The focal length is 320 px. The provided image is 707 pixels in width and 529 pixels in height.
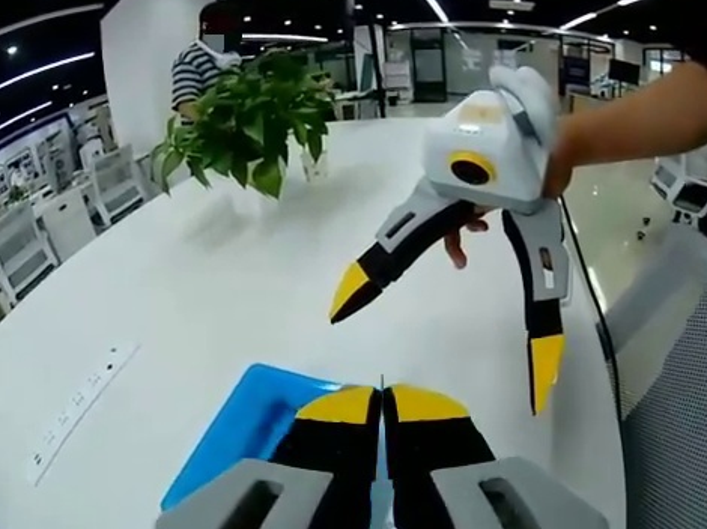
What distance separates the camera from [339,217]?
2.017ft

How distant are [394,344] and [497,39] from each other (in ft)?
20.759

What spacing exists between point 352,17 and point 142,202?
84.99 inches

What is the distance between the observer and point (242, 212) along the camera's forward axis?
2.314ft

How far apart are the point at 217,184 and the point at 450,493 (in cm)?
105.0

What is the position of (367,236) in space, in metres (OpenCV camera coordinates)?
(0.024, -0.047, 0.535)

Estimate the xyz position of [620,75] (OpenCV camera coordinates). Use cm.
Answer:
(397.8, -279.7, 283.5)

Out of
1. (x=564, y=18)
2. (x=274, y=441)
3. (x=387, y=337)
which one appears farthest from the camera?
(x=564, y=18)

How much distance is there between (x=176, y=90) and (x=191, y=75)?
9.7 centimetres

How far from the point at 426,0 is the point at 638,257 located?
5035mm

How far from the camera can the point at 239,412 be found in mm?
242

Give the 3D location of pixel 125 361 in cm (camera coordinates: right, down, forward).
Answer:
(-31.6, 13.8, 34.1)

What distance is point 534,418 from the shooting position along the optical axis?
0.228 m

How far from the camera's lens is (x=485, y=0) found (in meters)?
3.625

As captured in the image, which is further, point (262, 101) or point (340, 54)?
point (340, 54)

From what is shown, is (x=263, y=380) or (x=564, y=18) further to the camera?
(x=564, y=18)

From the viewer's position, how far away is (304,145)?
1.904 ft

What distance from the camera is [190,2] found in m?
2.128

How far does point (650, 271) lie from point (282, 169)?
23.50 inches

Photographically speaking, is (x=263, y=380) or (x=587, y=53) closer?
(x=263, y=380)

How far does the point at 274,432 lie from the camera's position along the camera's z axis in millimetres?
259

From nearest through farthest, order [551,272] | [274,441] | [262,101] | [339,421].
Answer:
[339,421] < [551,272] < [274,441] < [262,101]

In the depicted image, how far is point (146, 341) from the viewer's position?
1.221ft
